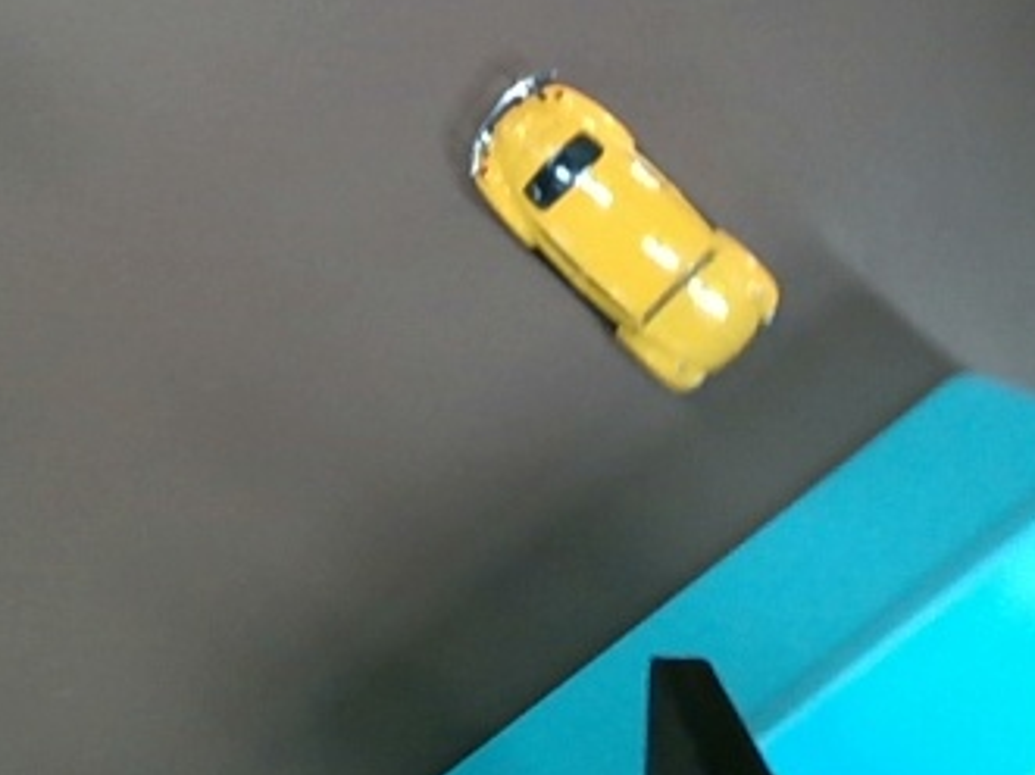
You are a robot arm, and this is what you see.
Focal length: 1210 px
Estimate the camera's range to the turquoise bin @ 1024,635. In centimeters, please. It's 42.1cm away.
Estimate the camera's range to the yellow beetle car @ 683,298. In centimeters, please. It's 36.8cm away.
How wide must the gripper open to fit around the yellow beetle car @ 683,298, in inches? Best guess: 1.6in.
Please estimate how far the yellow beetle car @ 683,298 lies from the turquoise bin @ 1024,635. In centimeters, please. They're about 18.8cm apart.
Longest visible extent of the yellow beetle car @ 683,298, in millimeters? I'd guess 108mm.
